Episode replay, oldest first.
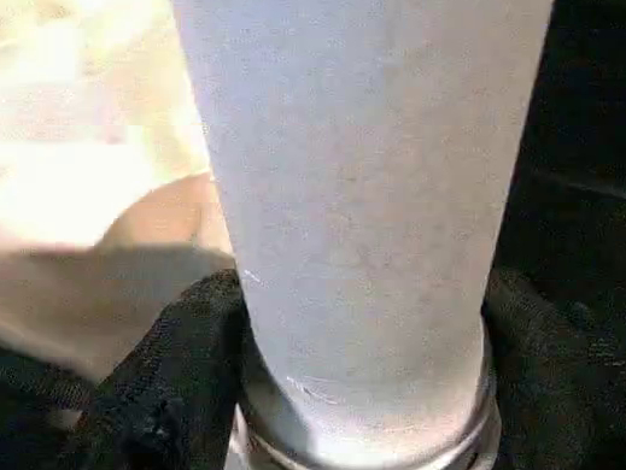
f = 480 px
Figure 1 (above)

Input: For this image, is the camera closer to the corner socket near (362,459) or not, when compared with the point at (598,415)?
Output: No.
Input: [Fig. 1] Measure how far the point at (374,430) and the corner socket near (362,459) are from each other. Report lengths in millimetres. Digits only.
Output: 7
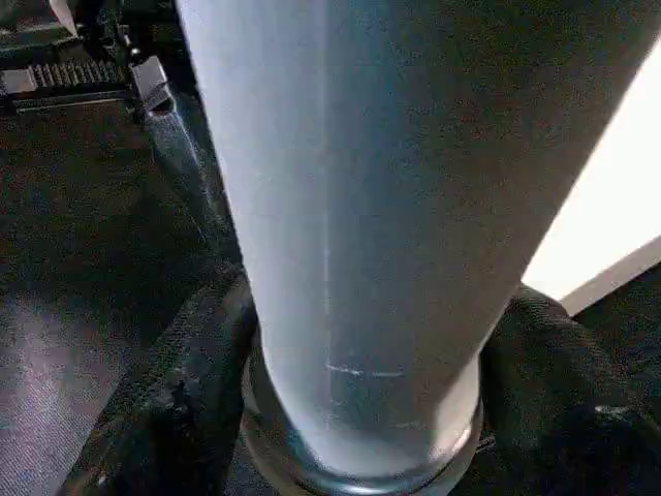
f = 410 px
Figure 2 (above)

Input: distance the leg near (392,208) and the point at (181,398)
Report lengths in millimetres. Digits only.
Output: 46
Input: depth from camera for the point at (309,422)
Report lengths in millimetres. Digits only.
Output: 81
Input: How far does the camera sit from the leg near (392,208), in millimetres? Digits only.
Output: 46
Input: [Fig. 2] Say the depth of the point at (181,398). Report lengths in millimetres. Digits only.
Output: 64
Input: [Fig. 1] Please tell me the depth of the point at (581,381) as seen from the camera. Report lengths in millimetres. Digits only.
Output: 68
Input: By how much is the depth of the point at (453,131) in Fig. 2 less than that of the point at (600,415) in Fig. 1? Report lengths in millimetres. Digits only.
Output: 25
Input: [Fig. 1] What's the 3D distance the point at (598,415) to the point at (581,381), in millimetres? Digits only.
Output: 6
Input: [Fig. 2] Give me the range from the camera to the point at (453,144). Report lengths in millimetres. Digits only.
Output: 40
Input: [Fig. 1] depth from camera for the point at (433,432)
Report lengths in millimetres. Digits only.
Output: 83
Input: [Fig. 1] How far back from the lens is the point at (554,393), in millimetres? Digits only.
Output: 73
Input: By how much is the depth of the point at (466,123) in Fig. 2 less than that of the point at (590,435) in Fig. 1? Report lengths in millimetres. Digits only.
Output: 26
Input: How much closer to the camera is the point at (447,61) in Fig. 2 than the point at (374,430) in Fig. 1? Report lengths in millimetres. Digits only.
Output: 47
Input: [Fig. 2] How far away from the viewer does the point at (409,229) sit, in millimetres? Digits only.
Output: 47
